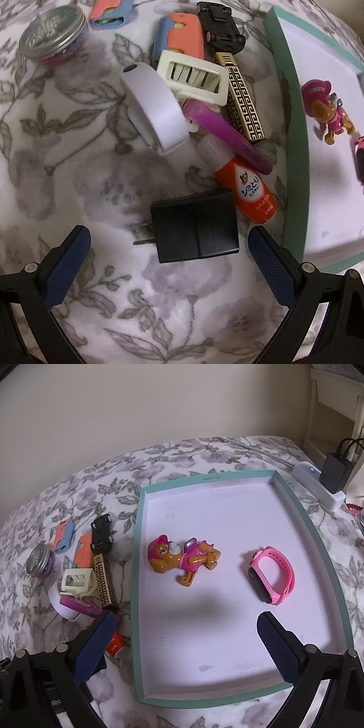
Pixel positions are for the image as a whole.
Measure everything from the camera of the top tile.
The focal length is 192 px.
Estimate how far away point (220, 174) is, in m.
0.128
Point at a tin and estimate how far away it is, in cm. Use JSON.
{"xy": [54, 32], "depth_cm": 11.4}
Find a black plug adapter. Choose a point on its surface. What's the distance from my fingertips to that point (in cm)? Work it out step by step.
Where the fingertips would meet: at (167, 223), depth: about 13.1 cm
Black plug adapter: at (195, 226), depth: about 10.8 cm
Forward = object depth - fingertip depth = 10.8 - 13.1 = -2.3 cm
Right of the fingertips: about 1.6 cm
Down from the fingertips: about -0.4 cm
Straight-line distance = sqrt(forward^2 + right^2 + down^2) = sqrt((-2.3)^2 + 1.6^2 + (-0.4)^2) = 2.8 cm
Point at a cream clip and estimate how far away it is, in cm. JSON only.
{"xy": [193, 75], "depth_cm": 12.4}
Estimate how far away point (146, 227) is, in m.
0.133
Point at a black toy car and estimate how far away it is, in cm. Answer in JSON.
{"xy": [220, 25], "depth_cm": 13.2}
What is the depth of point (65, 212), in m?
0.129
